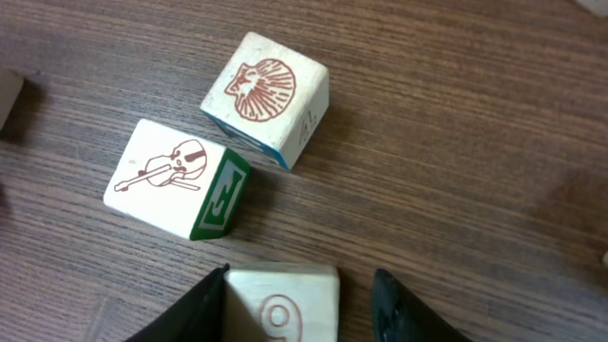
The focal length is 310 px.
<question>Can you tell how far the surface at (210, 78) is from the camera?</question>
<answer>5.2 inches</answer>
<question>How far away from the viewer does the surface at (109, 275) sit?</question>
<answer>4.6 inches</answer>
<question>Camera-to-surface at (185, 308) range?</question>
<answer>2.6 inches</answer>
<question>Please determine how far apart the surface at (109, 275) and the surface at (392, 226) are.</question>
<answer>4.3 inches</answer>
